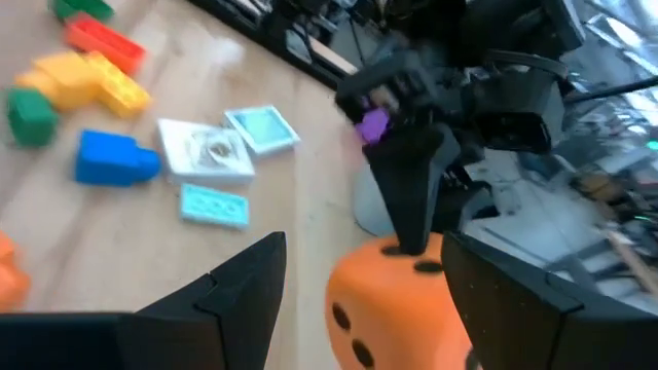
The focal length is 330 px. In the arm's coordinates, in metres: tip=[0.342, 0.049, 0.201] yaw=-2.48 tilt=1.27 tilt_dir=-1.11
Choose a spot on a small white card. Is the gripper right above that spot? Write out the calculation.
Small white card: pixel (270, 137)
Going straight down, the gripper lands: below the picture
Offset right in the picture ≈ 0.006 m
Offset up in the picture ≈ 0.291 m
Picture right, in the arm's axes = (cos(yaw), sin(yaw)) = (cos(-2.48), sin(-2.48)) = (-0.789, -0.614)
Picture up, in the arm's axes = (-sin(yaw), cos(yaw)) = (0.614, -0.789)
Move = offset right × picture right + offset up × picture up = 0.006 × (-0.789, -0.614) + 0.291 × (0.614, -0.789) = (0.174, -0.233) m
New position = tip + move = (0.342, 0.049) + (0.174, -0.233) = (0.516, -0.184) m
Distance to move = √(0.174² + (-0.233)²) = 0.291 m
Lined up (within 0.02 m)? 0.291 ≥ 0.02, so no
